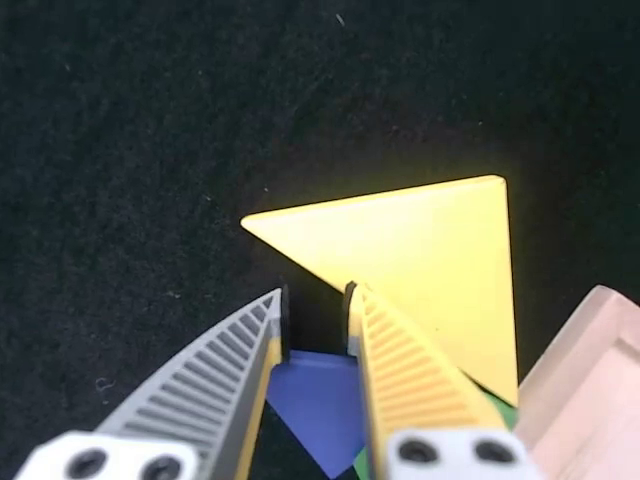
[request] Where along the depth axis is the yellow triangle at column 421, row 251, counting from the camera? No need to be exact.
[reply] 12 centimetres
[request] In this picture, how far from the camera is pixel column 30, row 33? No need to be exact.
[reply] 11 centimetres
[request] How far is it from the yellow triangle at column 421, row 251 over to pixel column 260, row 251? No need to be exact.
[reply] 4 centimetres
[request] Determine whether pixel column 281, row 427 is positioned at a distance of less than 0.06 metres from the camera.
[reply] No
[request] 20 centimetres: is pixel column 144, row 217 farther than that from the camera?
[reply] No
